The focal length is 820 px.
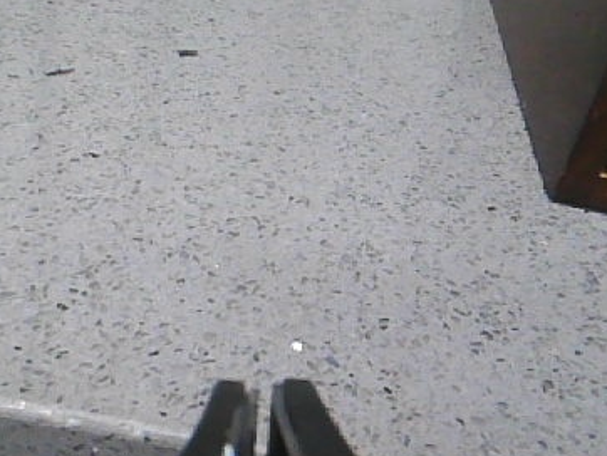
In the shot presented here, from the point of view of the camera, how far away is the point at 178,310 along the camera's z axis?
0.674 ft

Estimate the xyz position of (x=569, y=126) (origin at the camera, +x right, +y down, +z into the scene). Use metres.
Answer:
(0.087, -0.033, 0.275)

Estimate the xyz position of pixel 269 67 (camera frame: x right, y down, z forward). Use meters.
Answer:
(-0.014, -0.064, 0.328)

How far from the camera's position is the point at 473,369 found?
0.683 ft

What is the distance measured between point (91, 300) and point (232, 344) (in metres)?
0.04

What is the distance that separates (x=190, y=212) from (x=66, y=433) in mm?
83

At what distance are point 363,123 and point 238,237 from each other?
9.1 cm

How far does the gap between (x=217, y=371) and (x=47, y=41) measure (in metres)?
0.18

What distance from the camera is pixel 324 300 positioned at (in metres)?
0.22

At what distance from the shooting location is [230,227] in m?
0.24

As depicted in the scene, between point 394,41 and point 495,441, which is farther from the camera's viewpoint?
point 394,41

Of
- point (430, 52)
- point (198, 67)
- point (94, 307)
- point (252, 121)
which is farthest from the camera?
point (430, 52)

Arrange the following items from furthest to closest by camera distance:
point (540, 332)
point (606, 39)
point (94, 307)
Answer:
point (606, 39)
point (540, 332)
point (94, 307)

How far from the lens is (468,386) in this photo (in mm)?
203

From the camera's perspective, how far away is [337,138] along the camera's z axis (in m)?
0.29

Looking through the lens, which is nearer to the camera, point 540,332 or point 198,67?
point 540,332

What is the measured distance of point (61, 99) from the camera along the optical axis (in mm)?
278

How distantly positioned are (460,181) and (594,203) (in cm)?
4.3

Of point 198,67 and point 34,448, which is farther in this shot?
point 198,67

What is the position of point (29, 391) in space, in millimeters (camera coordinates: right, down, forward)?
(-59, 35, 178)

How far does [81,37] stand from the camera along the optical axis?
0.32 metres

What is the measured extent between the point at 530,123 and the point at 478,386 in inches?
5.77

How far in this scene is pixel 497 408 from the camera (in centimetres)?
19.9
